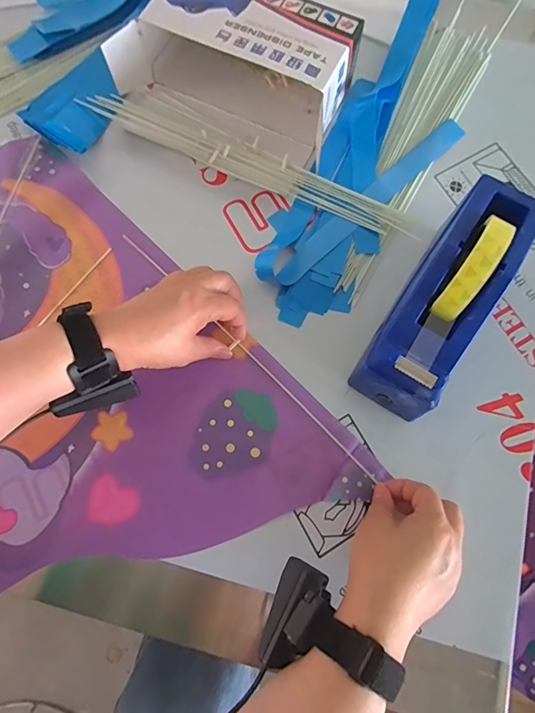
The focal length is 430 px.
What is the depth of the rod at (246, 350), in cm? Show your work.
Endpoints: (124, 235), (375, 485)
Real size ~ 35.1 cm
Size in pixels = sqrt((375 - 124)**2 + (485 - 235)**2) = 354 px
Distance from the camera = focal length * real size / size in pixels = 430 * 35.1 / 354 = 42.6 cm
